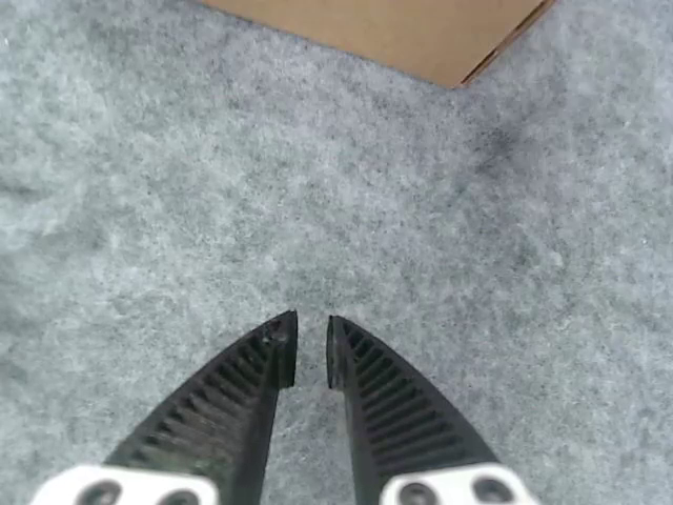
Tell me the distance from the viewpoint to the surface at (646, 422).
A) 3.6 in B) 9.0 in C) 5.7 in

B

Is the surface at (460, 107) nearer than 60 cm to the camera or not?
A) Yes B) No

A

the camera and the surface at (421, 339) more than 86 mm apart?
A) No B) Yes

B

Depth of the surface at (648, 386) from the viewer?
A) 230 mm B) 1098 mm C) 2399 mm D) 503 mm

A

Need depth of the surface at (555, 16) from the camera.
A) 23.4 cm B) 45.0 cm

A

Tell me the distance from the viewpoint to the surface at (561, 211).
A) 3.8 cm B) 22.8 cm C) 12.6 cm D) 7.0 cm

B

